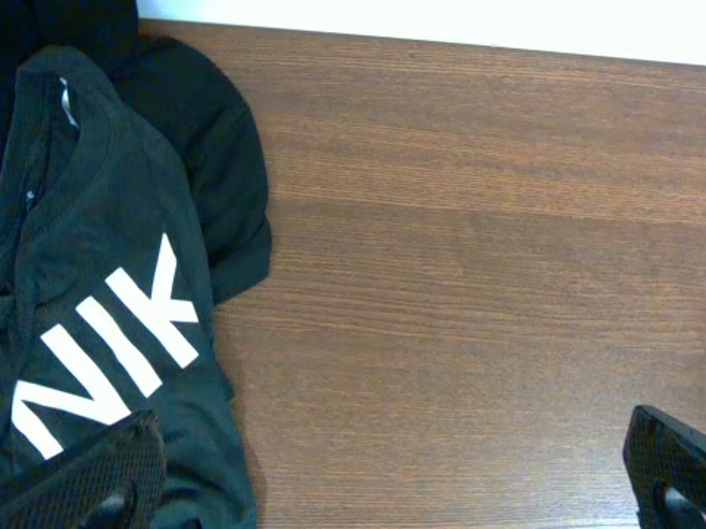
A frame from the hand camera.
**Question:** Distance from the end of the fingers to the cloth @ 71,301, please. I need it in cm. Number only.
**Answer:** 33.6

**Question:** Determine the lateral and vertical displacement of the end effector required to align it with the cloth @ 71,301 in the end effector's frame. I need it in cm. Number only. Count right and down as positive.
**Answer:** -23.3, 10.0

